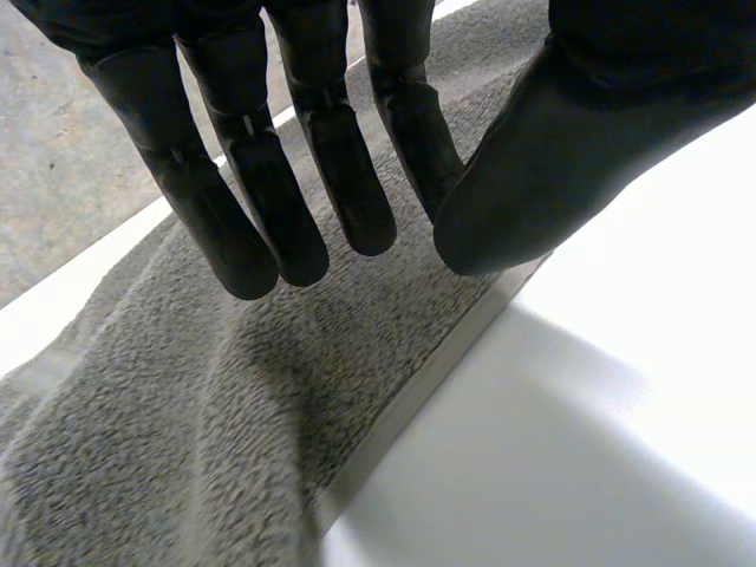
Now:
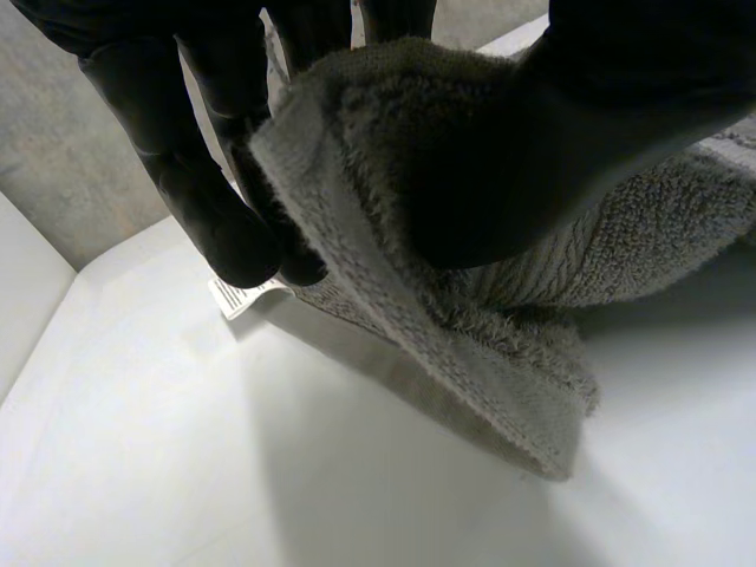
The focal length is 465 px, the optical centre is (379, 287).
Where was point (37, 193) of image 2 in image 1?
out of view
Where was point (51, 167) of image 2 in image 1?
out of view
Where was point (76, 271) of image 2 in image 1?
out of view
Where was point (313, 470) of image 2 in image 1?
out of view
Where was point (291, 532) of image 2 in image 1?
out of view
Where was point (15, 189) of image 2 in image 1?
out of view
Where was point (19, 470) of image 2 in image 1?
out of view
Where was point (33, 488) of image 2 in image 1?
out of view
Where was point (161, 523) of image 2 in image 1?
out of view
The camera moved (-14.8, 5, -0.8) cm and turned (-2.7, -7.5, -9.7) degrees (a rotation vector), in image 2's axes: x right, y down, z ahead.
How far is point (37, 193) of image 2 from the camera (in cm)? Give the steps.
Same point in image 1: out of view, so can't triangulate
Depth: about 57.1 cm
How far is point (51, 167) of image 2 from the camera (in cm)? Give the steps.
Same point in image 1: out of view, so can't triangulate
Depth: about 56.4 cm
